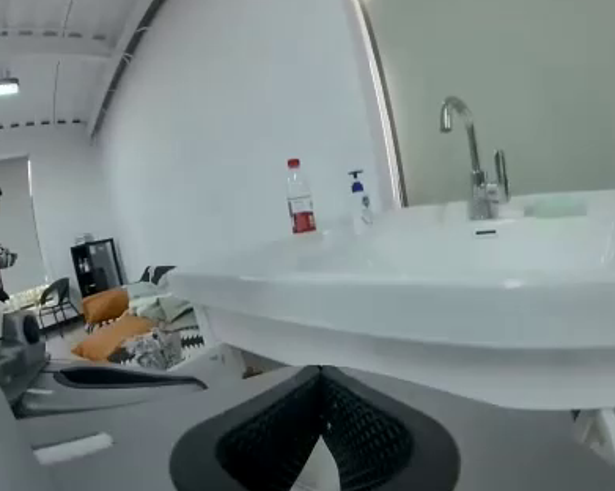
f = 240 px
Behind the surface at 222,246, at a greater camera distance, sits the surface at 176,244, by 315 millimetres.
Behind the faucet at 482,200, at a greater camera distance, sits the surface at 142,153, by 1173 millimetres.
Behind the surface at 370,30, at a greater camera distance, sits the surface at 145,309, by 308 millimetres.
